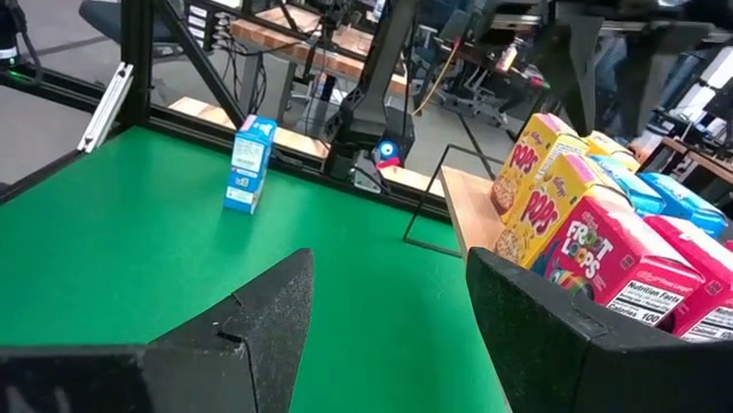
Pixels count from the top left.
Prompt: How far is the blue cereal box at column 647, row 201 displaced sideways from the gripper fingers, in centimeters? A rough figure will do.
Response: right 23 centimeters

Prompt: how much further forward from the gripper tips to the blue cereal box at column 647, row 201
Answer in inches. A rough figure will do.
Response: approximately 8 inches

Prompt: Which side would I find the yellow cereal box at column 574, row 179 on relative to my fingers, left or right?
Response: right

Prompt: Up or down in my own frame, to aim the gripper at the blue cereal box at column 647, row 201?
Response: down

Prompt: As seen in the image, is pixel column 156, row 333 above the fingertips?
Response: no

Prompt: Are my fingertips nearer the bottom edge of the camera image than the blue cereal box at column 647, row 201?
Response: yes

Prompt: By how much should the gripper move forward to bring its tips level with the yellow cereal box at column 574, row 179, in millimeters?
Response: approximately 184 millimeters

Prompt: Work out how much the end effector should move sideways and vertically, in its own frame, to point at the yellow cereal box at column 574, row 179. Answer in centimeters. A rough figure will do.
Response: right 15 centimeters, down 3 centimeters

